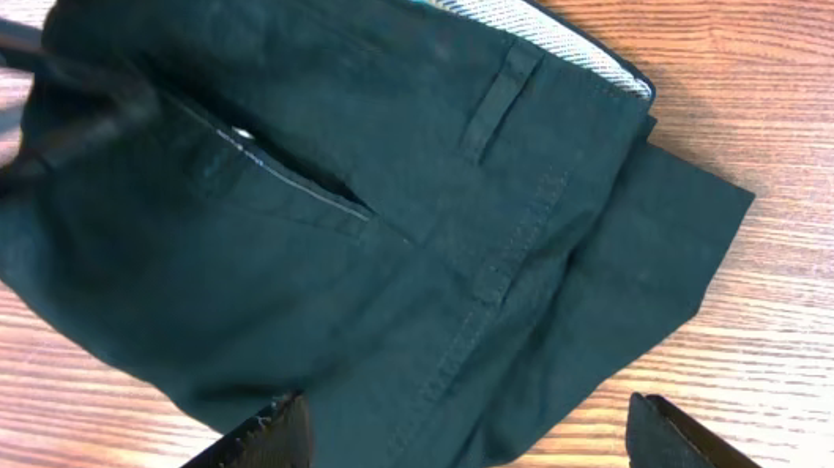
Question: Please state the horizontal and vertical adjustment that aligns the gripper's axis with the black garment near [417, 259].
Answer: left 3.2 cm; down 4.4 cm

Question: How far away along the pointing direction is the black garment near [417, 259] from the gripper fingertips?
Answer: about 14.6 cm

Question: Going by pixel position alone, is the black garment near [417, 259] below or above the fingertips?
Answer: above

